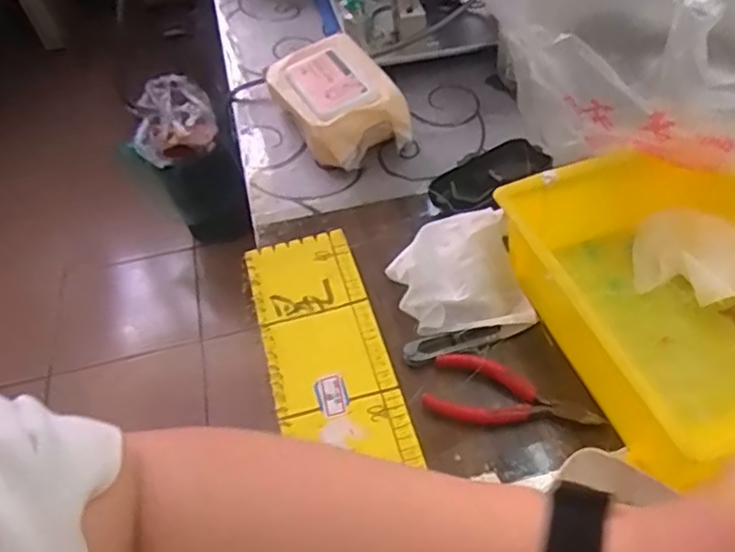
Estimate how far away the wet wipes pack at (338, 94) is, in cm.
59.9
